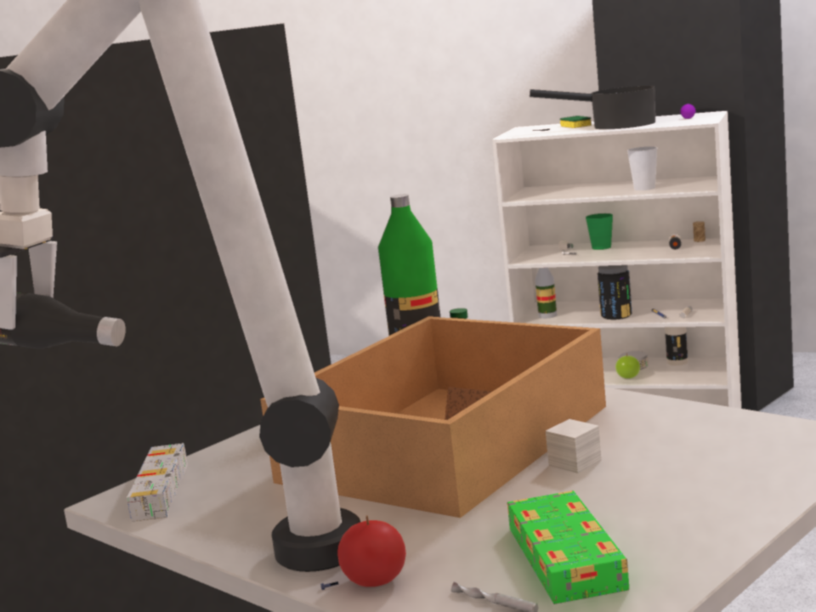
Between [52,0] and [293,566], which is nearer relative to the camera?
[293,566]

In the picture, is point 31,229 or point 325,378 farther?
point 325,378

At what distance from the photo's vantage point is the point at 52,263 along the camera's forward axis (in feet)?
4.293

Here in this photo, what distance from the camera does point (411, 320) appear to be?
1.852 metres

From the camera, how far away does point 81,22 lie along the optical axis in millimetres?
1180

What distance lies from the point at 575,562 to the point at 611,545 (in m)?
0.050

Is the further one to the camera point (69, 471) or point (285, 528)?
point (69, 471)

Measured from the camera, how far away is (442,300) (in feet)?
14.251

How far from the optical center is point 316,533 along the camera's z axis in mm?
1314

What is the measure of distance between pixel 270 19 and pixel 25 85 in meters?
3.197

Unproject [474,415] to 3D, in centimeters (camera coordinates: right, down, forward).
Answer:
(8.1, 13.2, 141.2)

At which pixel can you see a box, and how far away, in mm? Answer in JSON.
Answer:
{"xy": [567, 547], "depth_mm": 1214}

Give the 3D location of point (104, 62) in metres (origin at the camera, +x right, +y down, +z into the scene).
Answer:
(-0.477, -0.382, 1.829)

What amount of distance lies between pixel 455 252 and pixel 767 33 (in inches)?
55.71

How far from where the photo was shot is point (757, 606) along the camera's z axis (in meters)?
2.412

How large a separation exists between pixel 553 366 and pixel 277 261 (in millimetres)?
475

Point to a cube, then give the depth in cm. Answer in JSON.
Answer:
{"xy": [573, 445], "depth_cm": 147.9}

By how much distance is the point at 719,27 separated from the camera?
3.221 metres

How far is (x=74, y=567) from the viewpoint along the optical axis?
1.869 meters
